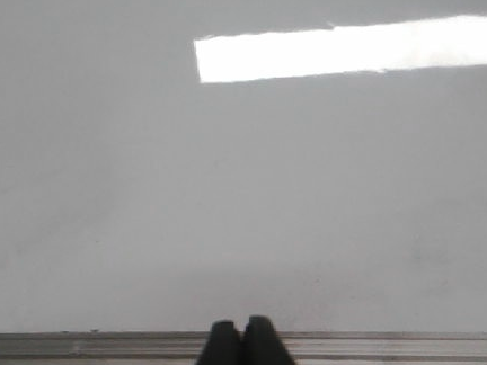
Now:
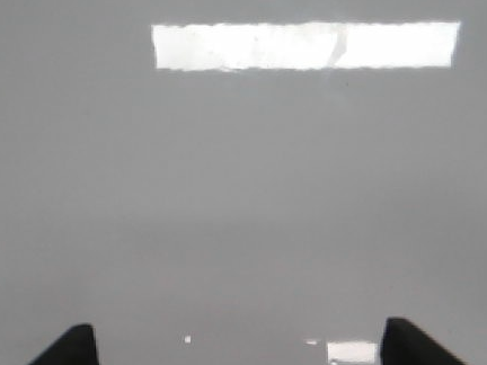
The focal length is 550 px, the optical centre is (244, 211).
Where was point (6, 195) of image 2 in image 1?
[18, 13]
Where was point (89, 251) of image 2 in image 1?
[111, 68]
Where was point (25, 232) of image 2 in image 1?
[39, 52]
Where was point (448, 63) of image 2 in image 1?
out of view
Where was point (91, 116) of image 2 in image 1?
out of view
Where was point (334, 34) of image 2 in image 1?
out of view
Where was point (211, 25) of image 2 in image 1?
out of view
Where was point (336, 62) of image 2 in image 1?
out of view
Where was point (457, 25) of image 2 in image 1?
out of view
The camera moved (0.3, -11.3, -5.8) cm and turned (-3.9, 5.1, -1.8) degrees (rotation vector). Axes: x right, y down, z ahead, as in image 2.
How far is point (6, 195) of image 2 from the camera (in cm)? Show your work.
Match in image 1: (18, 13)
Lens distortion: small
Without the rotation = (18, 13) rotated by (3.9, -5.1, 1.8) degrees = (-42, -48)
Disparity in y = -48 - 195 = -243 px
Pixels from centre = -48 - 211 = -259 px
Depth = (focal length * move down - pixels from centre * move ahead) / disparity = (550 * (-11.3) - (-259) * (-5.8)) / (-243) = (-6215 - 1502.2) / (-243) = -7717.2 / (-243) = 31.8 cm
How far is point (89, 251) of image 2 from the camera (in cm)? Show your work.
Match in image 1: (111, 68)
Lens distortion: small
Without the rotation = (111, 68) rotated by (3.9, -5.1, 1.8) degrees = (60, 18)
Disparity in y = 18 - 251 = -233 px
Pixels from centre = 18 - 211 = -193 px
Depth = (focal length * move down - pixels from centre * move ahead) / disparity = (550 * (-11.3) - (-193) * (-5.8)) / (-233) = (-6215 - 1119.4) / (-233) = -7334.4 / (-233) = 31.5 cm
